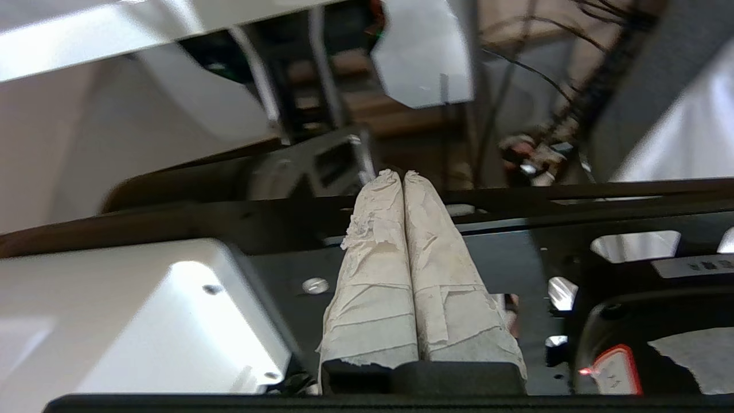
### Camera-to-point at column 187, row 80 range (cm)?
68.4 centimetres

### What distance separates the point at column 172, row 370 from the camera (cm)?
20.3 centimetres

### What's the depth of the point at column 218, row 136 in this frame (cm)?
82.8 centimetres

